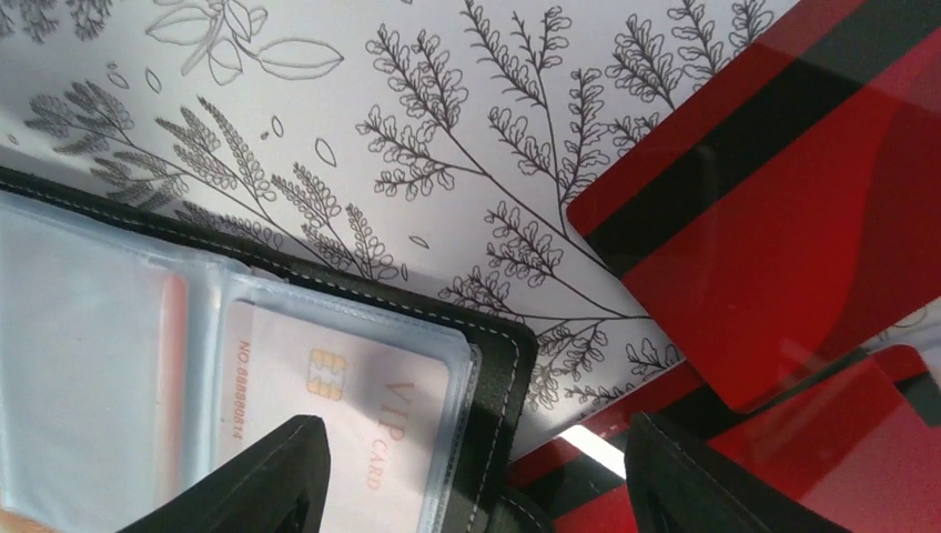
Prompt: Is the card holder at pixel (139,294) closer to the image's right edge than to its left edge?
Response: No

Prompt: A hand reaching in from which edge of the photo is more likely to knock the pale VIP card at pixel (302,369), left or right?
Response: Left

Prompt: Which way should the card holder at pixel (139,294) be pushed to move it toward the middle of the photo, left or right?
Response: Right

